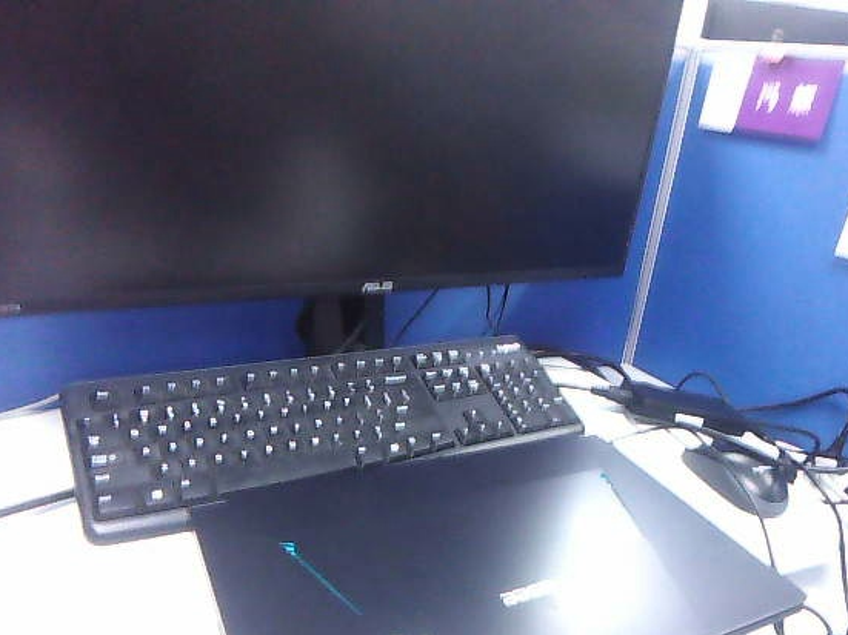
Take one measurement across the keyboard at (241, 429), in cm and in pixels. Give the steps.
Physical size ≈ 43.9 cm
Endpoints: (72, 466), (540, 366)
Apparent size = sqrt((540 - 72)^2 + (466 - 366)^2) = 479 px
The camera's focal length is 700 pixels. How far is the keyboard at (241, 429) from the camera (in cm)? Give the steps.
Depth = focal length * physical size / apparent size = 700 * 43.9 / 479 = 64.2 cm
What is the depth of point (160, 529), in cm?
49.1
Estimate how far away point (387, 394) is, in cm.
64.8
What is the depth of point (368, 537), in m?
0.478
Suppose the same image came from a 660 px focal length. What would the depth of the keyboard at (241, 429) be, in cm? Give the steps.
Depth = focal length * physical size / apparent size = 660 * 43.9 / 479 = 60.5 cm
